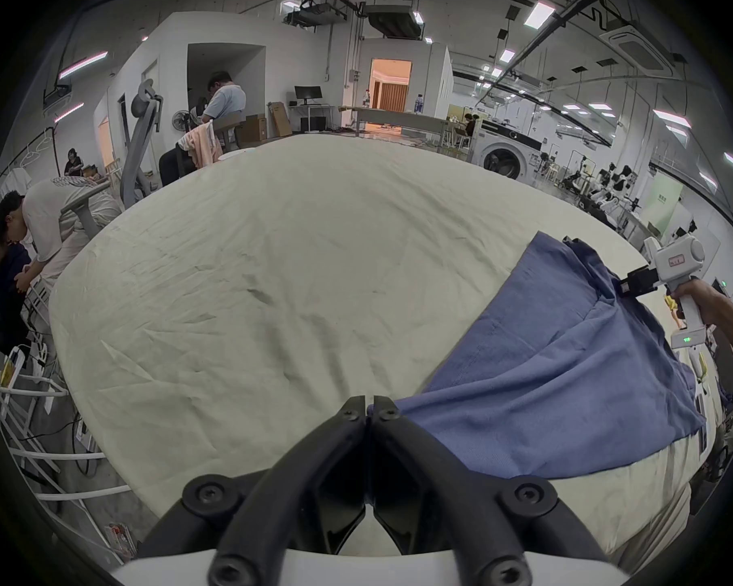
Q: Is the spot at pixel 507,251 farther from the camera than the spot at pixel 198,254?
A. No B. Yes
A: B
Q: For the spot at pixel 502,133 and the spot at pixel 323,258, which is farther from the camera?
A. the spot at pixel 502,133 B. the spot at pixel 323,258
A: A
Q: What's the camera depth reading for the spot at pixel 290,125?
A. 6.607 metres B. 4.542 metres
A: B
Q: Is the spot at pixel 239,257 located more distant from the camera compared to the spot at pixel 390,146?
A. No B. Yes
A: A
